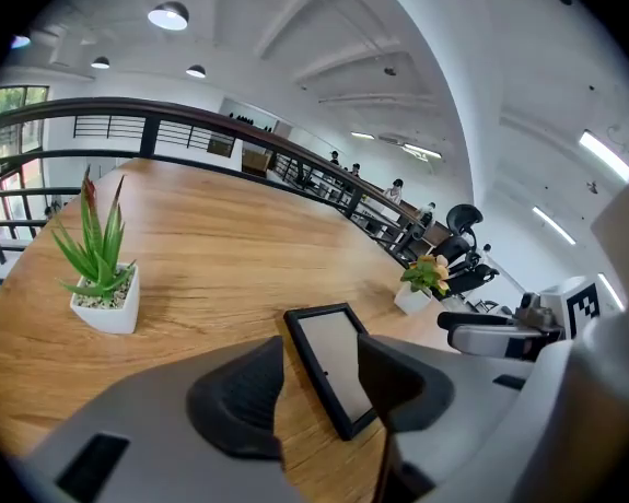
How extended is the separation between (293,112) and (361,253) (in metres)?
6.303

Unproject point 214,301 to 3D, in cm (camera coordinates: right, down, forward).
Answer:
(-11.5, 5.7, 16.9)

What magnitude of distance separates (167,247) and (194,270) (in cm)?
6.1

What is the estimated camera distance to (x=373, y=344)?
0.257 ft

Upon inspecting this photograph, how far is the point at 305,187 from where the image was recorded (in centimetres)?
425.0

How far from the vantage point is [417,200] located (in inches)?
174.94

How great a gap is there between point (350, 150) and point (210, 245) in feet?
21.592

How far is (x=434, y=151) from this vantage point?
3.533 meters

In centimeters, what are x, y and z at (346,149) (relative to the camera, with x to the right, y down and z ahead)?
(115.9, -381.0, 554.1)

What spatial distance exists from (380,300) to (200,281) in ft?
1.095

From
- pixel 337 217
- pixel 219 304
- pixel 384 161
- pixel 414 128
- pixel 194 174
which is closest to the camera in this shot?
pixel 219 304

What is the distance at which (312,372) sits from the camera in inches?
5.69

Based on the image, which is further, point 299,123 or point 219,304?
point 299,123

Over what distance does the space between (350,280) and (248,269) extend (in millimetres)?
214

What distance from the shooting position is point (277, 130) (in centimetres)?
528.1

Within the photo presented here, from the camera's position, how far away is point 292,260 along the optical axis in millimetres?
314

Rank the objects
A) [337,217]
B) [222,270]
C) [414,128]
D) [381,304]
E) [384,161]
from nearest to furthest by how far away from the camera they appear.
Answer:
[222,270]
[381,304]
[337,217]
[414,128]
[384,161]

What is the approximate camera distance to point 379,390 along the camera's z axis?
6.4 cm

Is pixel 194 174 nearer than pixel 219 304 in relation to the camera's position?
No

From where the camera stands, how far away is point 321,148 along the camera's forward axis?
5494 millimetres

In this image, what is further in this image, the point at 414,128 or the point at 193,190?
the point at 414,128

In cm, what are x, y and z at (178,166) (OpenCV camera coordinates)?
(-48.1, -30.5, 45.7)

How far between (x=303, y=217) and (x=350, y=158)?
20.077 feet
